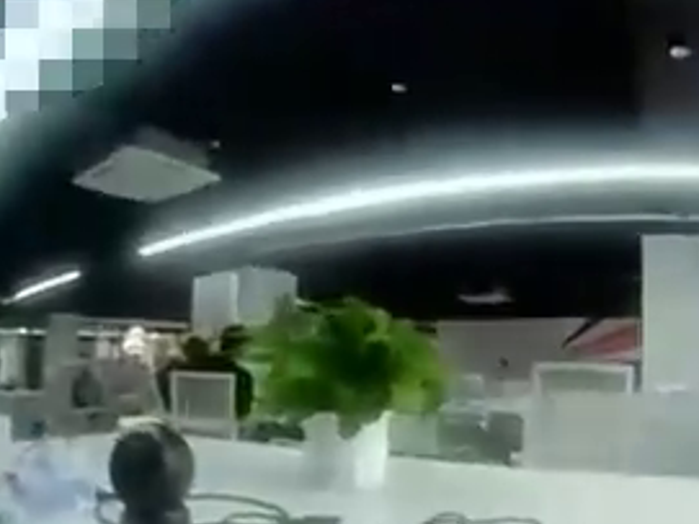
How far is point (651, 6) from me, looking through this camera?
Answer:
About 2.16m
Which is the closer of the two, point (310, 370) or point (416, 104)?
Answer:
Point (310, 370)
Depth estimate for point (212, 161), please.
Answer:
About 4.06m
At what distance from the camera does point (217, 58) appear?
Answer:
About 2.96m
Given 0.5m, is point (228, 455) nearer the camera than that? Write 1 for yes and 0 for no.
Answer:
0
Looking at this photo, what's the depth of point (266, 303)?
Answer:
About 5.07m
